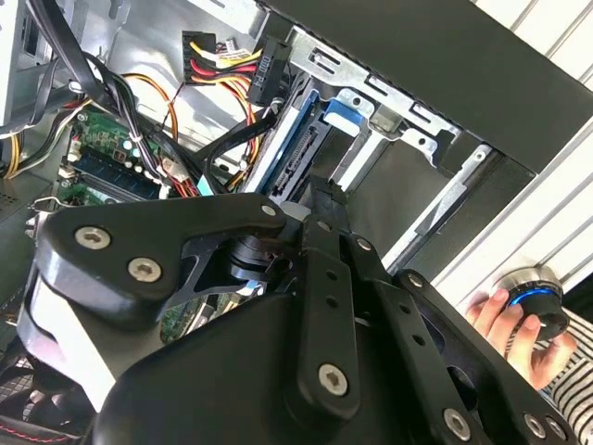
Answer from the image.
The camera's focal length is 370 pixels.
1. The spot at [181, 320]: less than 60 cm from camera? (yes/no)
yes
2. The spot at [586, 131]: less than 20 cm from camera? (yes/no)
no
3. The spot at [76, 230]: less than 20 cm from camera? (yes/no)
yes
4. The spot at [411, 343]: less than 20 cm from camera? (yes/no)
yes
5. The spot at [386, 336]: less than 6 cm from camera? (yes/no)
no
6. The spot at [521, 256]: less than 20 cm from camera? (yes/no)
no
